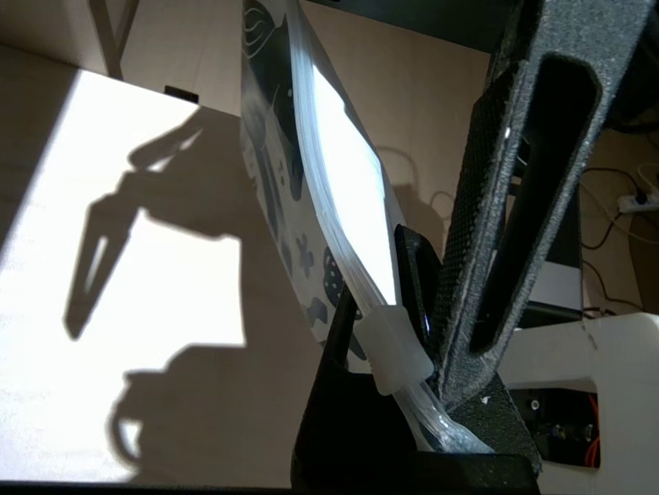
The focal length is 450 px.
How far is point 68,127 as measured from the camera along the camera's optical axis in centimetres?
27.8

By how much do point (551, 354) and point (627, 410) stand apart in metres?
0.079

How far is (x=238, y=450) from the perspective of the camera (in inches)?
9.83

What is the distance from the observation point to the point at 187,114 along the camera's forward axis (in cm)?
30.0

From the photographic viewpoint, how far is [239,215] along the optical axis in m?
0.290

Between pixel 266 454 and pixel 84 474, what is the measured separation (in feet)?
0.301

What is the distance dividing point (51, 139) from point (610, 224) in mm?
1476

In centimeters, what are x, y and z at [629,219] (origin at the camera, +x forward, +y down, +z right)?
(135.4, -8.8, 94.5)

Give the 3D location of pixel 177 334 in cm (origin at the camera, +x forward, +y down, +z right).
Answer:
(25.9, 5.0, -8.8)

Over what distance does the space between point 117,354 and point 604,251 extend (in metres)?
1.408

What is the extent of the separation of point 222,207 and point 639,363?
0.273 metres

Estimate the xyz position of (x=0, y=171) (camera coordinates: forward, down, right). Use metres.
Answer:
(0.261, -0.043, -0.187)

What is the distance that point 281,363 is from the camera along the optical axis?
0.270 meters

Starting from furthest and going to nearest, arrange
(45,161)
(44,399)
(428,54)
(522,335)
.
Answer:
(428,54), (522,335), (45,161), (44,399)

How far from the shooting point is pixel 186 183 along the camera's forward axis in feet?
0.941

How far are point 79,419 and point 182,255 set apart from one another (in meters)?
0.102

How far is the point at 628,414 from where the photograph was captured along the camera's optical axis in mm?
256

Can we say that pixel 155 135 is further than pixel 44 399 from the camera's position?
Yes

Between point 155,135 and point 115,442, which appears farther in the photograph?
point 155,135

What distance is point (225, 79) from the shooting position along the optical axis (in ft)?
3.848

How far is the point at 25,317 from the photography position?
24.3 centimetres

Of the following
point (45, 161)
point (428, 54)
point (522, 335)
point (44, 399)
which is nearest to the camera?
point (44, 399)
